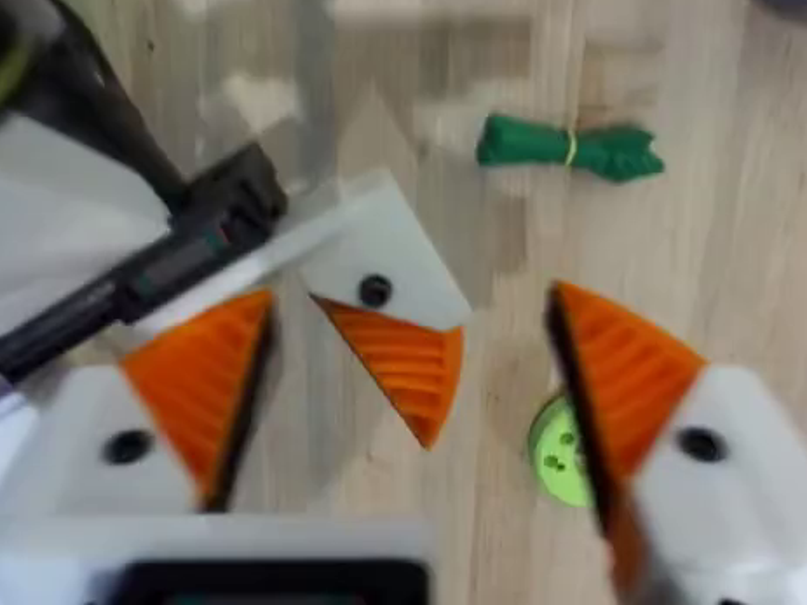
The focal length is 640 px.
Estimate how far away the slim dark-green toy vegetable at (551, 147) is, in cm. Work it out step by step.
Actual size ≈ 9.7 cm
Opposite edges: (480, 141), (657, 157)
Size in pixels = √((657 − 480)² + (157 − 141)²) = 178 px
Depth = focal length × actual size / size in pixels = 640 × 9.7 / 178 = 34.9 cm
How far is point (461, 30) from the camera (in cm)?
34.6
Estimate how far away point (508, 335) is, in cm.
41.0
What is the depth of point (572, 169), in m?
0.378
